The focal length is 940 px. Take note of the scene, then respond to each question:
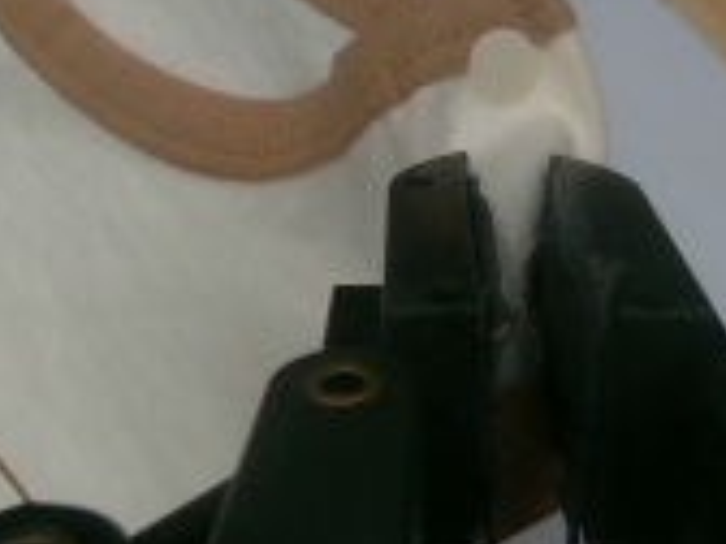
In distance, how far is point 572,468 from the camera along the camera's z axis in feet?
0.276

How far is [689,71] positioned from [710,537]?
11.09 inches

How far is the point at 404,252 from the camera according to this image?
87mm

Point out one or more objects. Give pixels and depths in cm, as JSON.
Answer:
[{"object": "round white snap", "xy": [499, 66], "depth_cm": 11.2}]

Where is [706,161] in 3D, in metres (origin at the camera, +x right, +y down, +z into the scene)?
(0.116, -0.037, 0.308)

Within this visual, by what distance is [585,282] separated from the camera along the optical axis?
3.22 inches

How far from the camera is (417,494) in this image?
2.52 inches

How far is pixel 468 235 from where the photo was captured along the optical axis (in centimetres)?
8.9

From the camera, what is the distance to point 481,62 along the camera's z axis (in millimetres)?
113

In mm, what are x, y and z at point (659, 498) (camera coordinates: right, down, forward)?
(25, 19, 79)

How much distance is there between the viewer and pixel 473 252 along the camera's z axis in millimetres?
87

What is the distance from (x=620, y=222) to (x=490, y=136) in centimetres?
2.6

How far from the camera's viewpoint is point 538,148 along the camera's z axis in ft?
0.362
